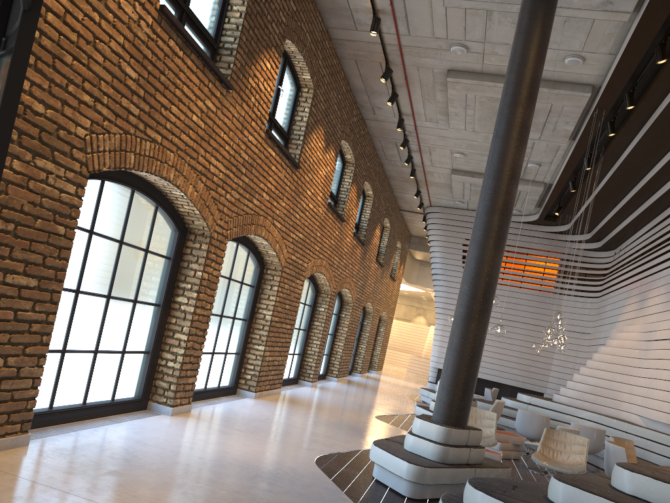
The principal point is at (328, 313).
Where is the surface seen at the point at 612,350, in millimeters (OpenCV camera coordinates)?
(6098, 789, 12395)

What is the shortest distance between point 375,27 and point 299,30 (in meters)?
1.15

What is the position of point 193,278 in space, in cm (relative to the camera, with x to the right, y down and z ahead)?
(-161, -43, 692)

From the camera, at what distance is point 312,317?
13.4m

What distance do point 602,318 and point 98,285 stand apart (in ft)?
44.9

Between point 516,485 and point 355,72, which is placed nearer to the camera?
point 516,485

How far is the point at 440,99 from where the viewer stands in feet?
36.2

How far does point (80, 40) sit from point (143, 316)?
122 inches

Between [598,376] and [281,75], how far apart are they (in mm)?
8907

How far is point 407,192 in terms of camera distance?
18.3 m

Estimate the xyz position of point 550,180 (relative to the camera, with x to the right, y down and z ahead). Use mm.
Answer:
(5472, -3284, 14202)

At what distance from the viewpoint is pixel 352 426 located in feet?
29.6

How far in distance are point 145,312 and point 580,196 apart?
11.7m

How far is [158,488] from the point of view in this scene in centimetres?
427

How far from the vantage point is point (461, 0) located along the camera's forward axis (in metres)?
7.60

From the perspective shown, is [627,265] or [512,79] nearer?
[512,79]

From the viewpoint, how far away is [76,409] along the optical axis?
18.5 feet

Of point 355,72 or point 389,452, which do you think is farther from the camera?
point 355,72

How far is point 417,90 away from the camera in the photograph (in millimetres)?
10861

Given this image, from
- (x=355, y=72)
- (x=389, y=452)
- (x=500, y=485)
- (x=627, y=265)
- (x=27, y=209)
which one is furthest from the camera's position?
(x=627, y=265)

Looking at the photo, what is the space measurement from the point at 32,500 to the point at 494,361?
53.5 ft

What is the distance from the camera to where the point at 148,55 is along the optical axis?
16.6 ft

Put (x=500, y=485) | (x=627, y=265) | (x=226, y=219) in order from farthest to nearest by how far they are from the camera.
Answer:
(x=627, y=265) > (x=226, y=219) > (x=500, y=485)
